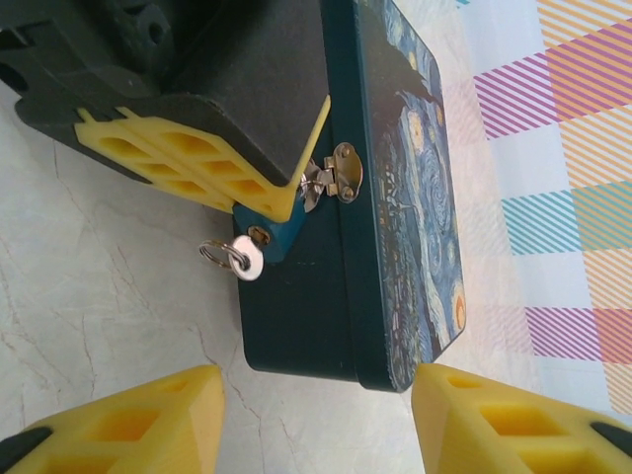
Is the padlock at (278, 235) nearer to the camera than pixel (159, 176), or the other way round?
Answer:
Pixel (159, 176) is closer.
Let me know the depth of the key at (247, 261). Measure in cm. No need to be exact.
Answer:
I'd estimate 13 centimetres.
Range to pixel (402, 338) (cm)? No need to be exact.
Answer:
It's about 15 centimetres away.
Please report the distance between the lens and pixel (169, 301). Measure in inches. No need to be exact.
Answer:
About 7 inches from the camera.
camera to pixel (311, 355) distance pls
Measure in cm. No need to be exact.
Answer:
It's 16 centimetres away.
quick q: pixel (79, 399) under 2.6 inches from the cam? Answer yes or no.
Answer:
no
